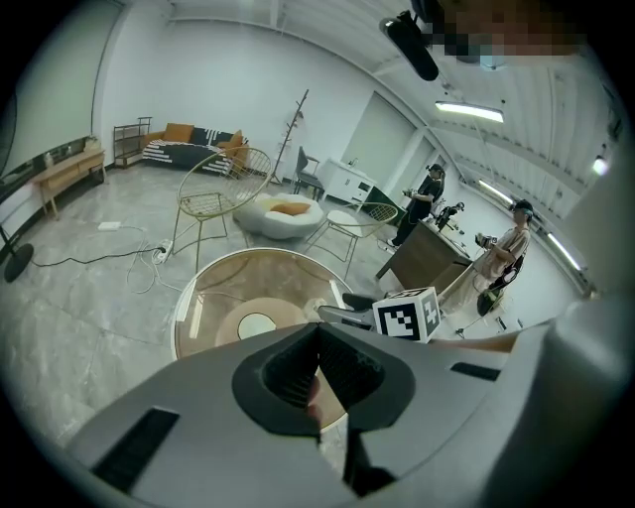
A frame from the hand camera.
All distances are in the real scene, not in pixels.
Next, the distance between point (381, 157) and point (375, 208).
128.1 centimetres
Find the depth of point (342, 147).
270.0 centimetres
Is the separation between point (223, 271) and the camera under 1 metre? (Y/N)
Y
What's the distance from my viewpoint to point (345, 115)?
228.3 centimetres
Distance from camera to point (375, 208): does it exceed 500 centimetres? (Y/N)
N
